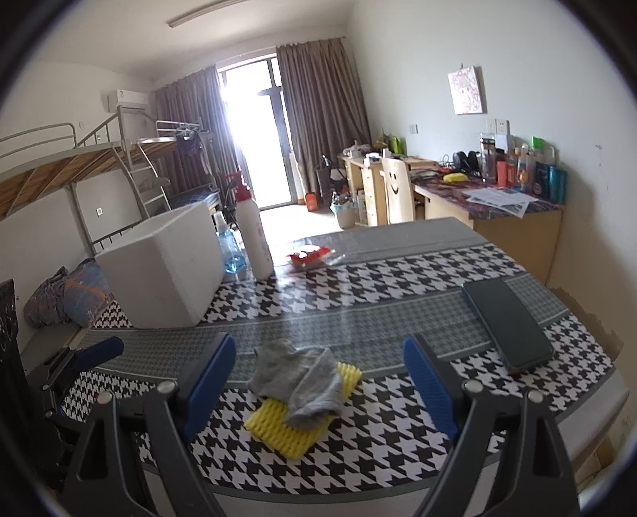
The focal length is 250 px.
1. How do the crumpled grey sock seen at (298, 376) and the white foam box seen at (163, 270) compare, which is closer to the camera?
The crumpled grey sock
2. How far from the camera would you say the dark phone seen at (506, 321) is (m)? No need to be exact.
Approx. 0.23 meters
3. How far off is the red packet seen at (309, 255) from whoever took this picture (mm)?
Approx. 437 millimeters
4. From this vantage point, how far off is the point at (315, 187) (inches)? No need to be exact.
Approx. 139 inches
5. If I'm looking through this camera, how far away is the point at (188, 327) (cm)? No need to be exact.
Approx. 34 centimeters
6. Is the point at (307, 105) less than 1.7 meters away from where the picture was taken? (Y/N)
N
